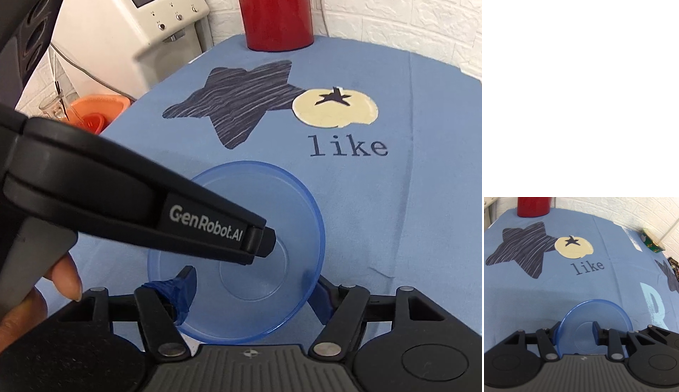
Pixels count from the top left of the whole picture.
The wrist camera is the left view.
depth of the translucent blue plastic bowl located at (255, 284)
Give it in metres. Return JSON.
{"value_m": 0.136}

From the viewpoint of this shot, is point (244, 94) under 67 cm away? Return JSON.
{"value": true}

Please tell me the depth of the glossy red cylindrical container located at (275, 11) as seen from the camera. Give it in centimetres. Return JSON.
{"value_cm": 39.1}

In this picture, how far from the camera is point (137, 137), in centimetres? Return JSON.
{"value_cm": 33.5}

